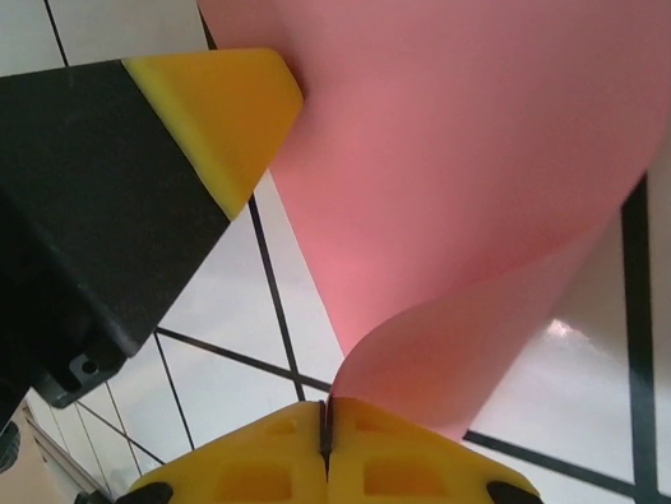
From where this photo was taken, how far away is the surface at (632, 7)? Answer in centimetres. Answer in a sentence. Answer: From where the picture was taken, the surface at (632, 7) is about 7.4 cm away.
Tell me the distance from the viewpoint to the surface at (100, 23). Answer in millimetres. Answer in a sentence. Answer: From the lens, the surface at (100, 23) is about 172 mm away.
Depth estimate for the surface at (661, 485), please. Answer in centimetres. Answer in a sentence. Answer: Measured from the camera, the surface at (661, 485) is 9.7 cm away.
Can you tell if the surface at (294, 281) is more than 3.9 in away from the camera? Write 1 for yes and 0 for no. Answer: 1
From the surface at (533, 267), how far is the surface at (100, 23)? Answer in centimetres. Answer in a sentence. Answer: The estimated distance from the surface at (100, 23) to the surface at (533, 267) is 16.4 cm.
